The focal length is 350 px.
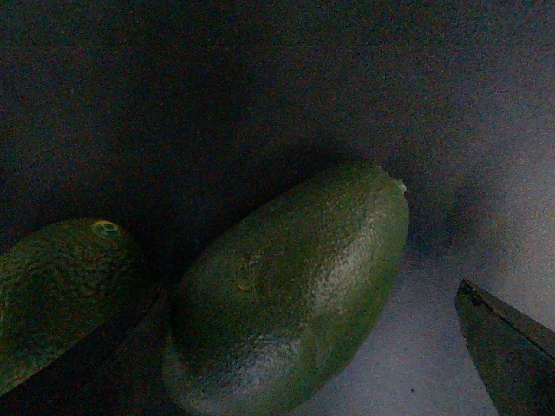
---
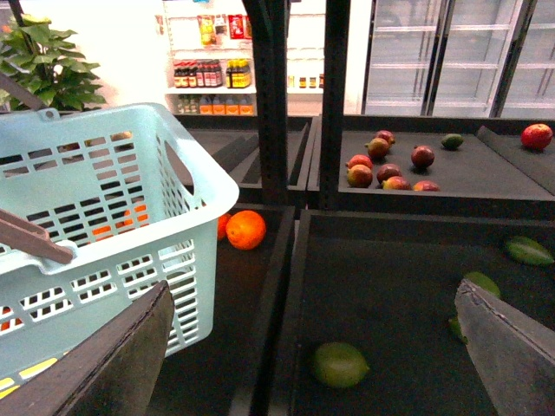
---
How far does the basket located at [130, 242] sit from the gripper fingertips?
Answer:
17.3 cm
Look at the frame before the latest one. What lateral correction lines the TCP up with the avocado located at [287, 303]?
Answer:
left by 0.6 cm
